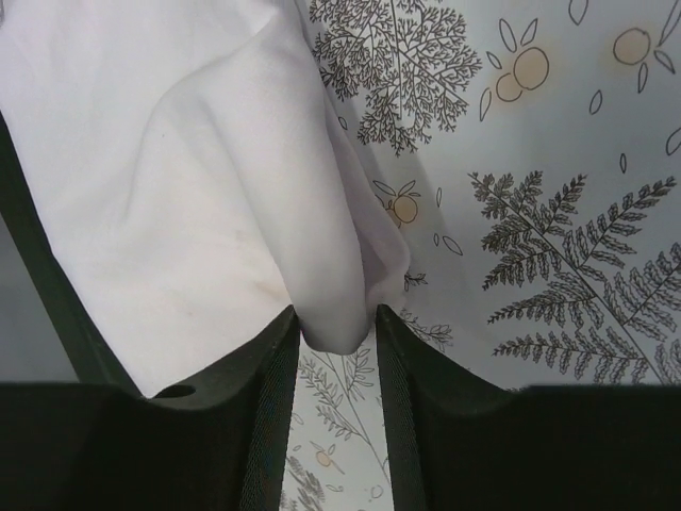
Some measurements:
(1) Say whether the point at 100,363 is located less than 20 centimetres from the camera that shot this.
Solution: no
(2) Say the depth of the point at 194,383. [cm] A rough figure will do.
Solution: It's roughly 8 centimetres from the lens.
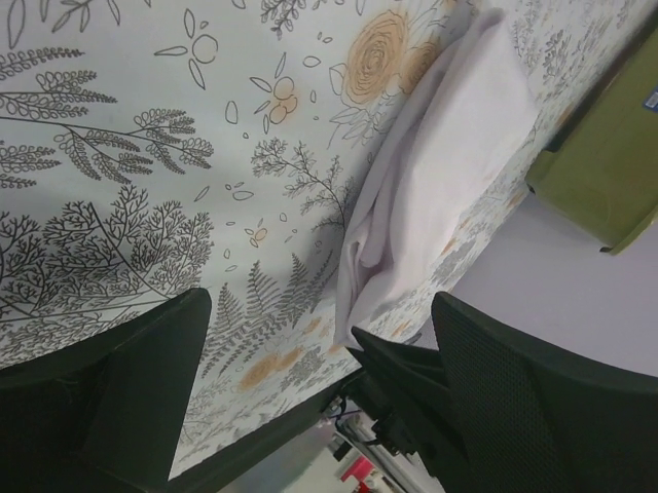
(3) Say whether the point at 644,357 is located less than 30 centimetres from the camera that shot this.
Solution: no
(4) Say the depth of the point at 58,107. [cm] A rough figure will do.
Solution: It's roughly 9 centimetres from the lens.
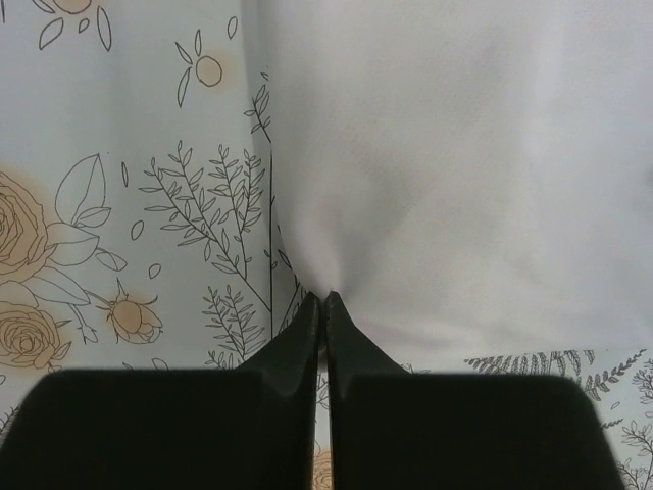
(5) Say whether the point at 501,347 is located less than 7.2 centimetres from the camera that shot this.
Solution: no
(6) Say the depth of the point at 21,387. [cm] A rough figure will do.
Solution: It's roughly 15 centimetres from the lens.
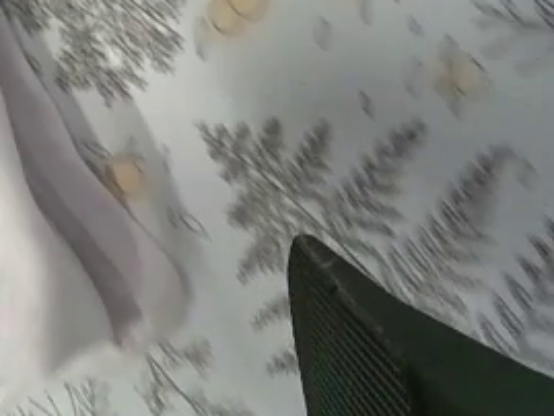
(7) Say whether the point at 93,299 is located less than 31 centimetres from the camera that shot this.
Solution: yes
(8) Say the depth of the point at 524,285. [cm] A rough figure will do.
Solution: It's roughly 18 centimetres from the lens.
